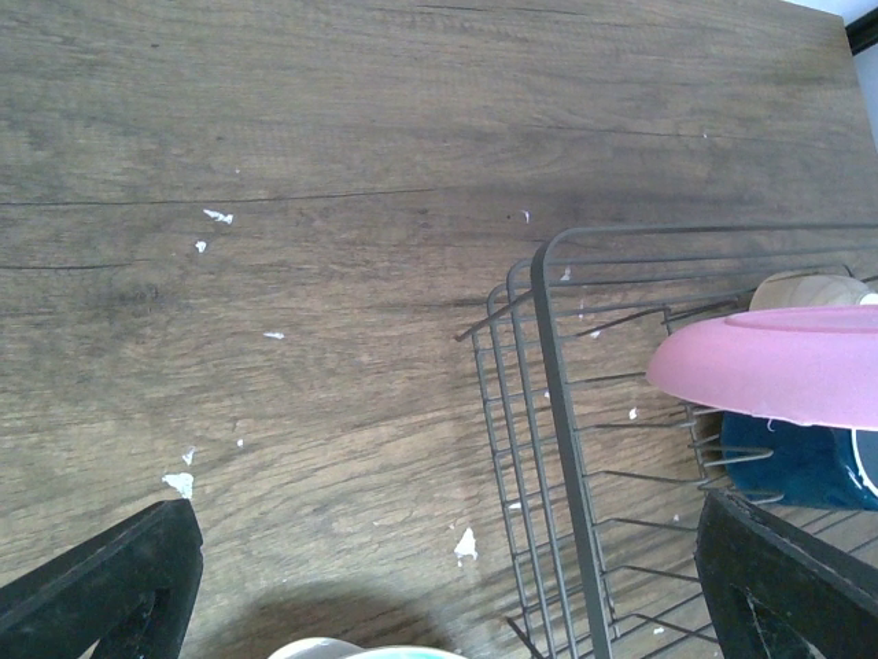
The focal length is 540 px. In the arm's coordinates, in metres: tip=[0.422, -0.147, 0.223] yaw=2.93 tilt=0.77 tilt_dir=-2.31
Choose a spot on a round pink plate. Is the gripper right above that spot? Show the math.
Round pink plate: pixel (800, 367)
Spot straight below the gripper: (272, 477)
Error right in the picture ≈ 0.163 m
Error up in the picture ≈ 0.042 m
Picture right, in the arm's axes = (cos(yaw), sin(yaw)) = (cos(2.93), sin(2.93)) = (-0.978, 0.210)
Picture up, in the arm's axes = (-sin(yaw), cos(yaw)) = (-0.210, -0.978)
Move = error right · picture right + error up · picture up = 0.163 · (-0.978, 0.210) + 0.042 · (-0.210, -0.978) = (-0.168, -0.007) m
Target = tip + move = (0.422, -0.147) + (-0.168, -0.007) = (0.254, -0.154) m
Distance to move = √((-0.168)² + (-0.007)²) = 0.168 m
Lined up (within 0.02 m)? 0.168 ≥ 0.02, so no
